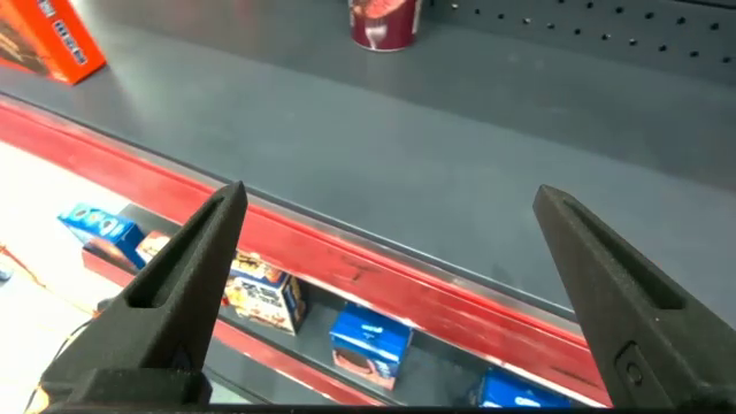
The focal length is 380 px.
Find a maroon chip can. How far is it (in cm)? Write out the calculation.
Location: (384, 18)
Edge pixels: (351, 25), (418, 25)
Size in the image = 418 - 351 = 67 px
True size ≈ 7.0 cm
Distance = focal length · true size / size in the image = 380 · 7.0 / 67 = 39.7 cm
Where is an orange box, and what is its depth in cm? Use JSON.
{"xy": [50, 47], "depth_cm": 31.7}
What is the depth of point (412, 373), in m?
0.57
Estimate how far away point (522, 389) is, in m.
0.41
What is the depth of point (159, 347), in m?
0.07
